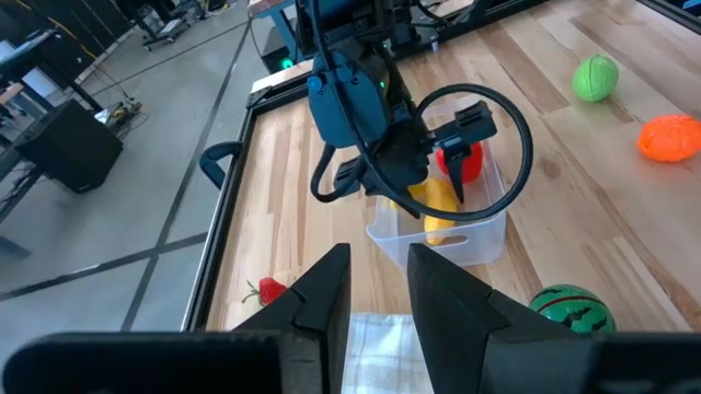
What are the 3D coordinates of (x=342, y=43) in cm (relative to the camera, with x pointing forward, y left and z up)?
(28.0, 0.9, 12.4)

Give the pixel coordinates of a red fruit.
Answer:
(466, 162)

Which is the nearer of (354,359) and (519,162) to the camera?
(354,359)

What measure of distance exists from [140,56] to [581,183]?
275.60 inches

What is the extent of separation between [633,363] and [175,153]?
11.608 ft

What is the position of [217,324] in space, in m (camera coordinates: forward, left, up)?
(0.478, 0.184, -0.168)

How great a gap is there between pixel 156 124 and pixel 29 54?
1.296 meters

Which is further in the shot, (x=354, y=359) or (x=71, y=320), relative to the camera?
(x=71, y=320)

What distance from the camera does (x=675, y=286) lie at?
0.999 ft

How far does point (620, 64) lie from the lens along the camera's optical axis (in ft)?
1.624

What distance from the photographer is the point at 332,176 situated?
0.587 m

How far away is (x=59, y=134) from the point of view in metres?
3.140

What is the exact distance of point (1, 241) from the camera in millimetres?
3156

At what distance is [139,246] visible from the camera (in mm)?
2413

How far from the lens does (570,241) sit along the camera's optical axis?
0.364 m

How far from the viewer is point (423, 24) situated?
27.78 inches

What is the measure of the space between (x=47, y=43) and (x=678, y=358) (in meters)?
5.101

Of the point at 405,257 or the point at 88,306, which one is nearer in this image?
the point at 405,257
